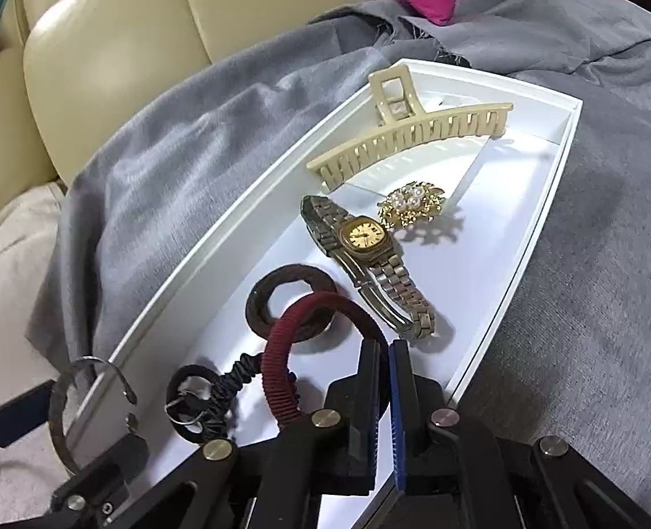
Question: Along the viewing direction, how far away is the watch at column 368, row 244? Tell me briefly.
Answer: Around 0.172 m.

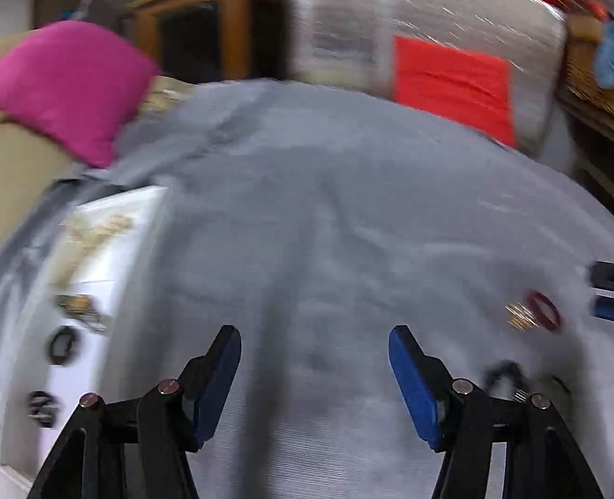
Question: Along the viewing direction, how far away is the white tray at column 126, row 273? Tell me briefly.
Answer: Around 0.214 m.

